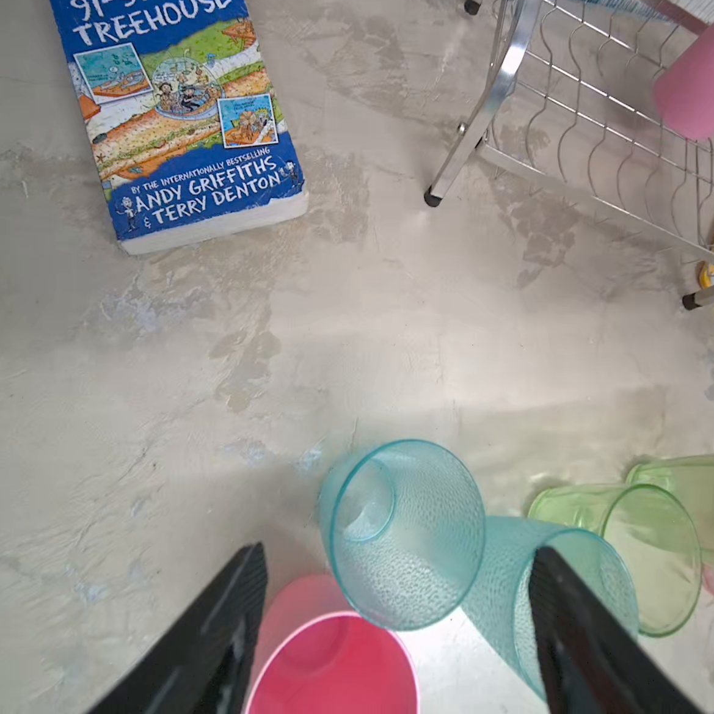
### If a sheet were pulled sideways across the picture so it covered the teal cup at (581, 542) before the book, which side would it come from, left or right?
right

### Does the teal cup come before or after the image centre in a left-to-right scan?
after

### Sorting the book and the teal cup by pixel row counted from the top, largest first, which ends up first in the list: the teal cup or the book?
the teal cup

